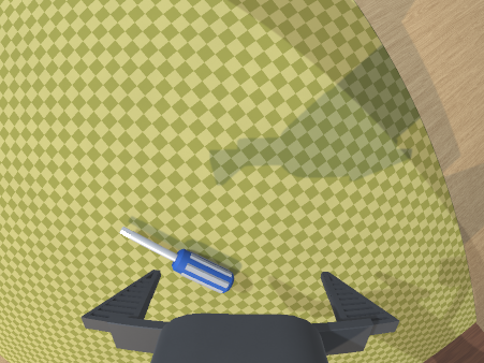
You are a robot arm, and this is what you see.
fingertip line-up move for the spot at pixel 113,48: 4.1 inches to the left; 6.0 inches up
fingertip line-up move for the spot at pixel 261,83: 0.6 inches to the right; 4.6 inches up
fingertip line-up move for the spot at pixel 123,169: 4.0 inches to the left; 1.9 inches up
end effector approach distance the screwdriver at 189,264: 2.4 inches
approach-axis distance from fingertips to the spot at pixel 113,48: 2.9 inches
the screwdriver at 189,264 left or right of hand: Left
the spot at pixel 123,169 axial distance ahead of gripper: 3.0 inches
